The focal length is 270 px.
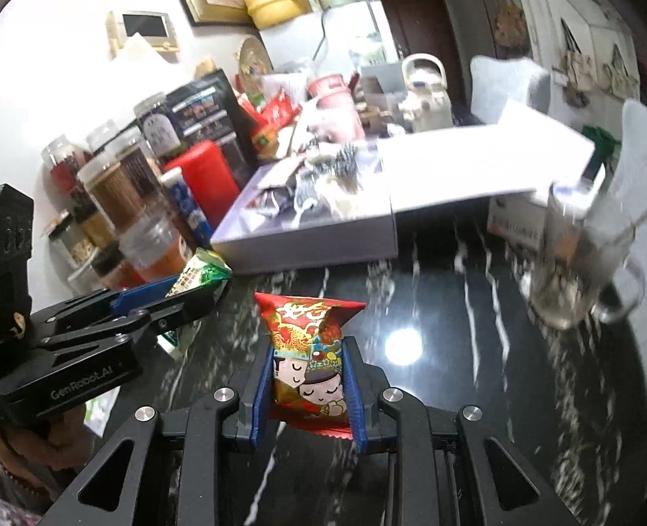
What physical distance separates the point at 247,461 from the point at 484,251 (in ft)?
1.022

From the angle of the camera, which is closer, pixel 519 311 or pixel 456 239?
pixel 519 311

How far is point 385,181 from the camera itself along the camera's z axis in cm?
30.2

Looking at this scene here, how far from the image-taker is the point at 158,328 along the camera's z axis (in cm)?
11.7

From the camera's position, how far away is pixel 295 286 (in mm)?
300

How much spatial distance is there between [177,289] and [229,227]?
203 mm

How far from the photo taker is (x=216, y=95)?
39.0cm

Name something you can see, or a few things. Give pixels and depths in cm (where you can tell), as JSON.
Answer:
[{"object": "glass mug", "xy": [575, 262]}, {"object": "red snack packet", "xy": [307, 342], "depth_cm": 10.1}]

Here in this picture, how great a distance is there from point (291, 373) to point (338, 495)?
0.414 feet

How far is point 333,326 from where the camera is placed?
111mm

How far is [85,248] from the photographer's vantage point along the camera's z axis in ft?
1.003

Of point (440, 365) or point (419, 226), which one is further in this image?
point (419, 226)

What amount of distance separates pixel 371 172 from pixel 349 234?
5.05 inches

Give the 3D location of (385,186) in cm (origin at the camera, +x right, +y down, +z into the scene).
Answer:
(7.2, -8.8, 29.4)

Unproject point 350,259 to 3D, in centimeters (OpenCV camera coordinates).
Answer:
(3.0, -0.4, 30.3)

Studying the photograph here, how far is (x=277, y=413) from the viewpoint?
0.097 meters

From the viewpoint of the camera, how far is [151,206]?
31.2cm

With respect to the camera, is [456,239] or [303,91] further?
[303,91]
